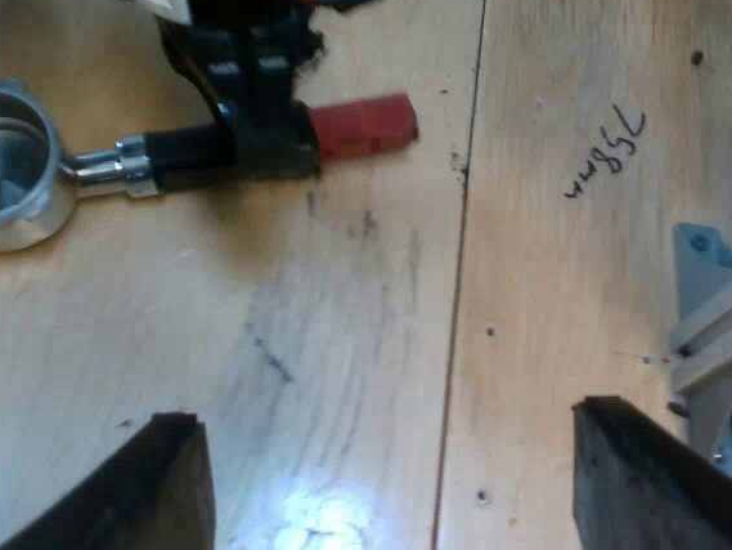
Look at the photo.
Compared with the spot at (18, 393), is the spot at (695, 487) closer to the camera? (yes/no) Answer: yes
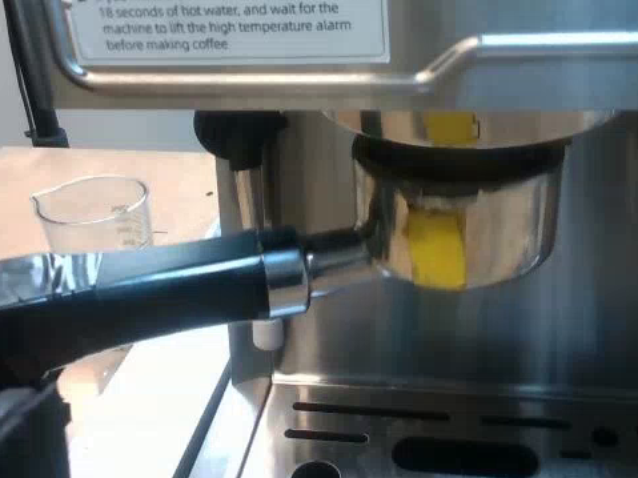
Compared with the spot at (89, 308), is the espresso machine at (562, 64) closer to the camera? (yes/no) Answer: yes
